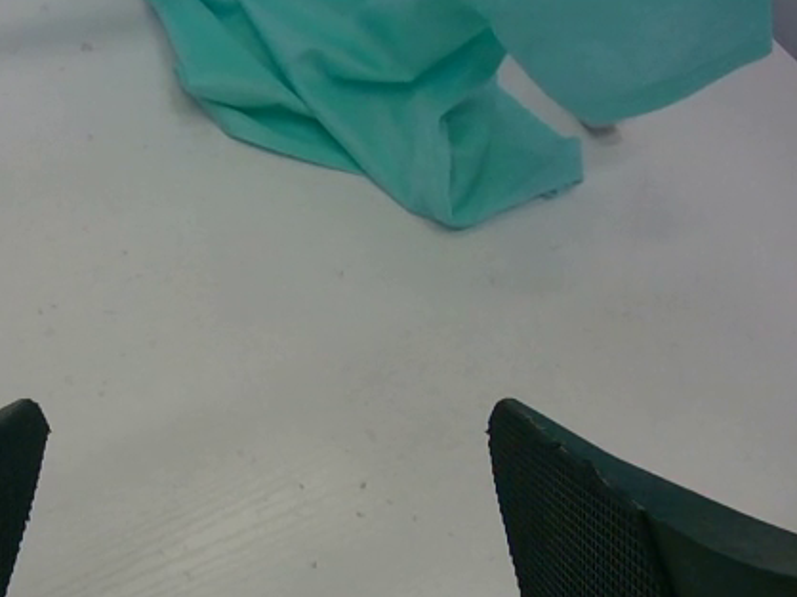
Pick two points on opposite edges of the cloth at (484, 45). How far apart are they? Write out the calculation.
True span: about 35.2 cm
Edges: (174, 45), (769, 45)
Span in pixels = 769 - 174 = 595 px
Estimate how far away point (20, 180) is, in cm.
44.2
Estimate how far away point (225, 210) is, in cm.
46.4
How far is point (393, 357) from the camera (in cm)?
43.6
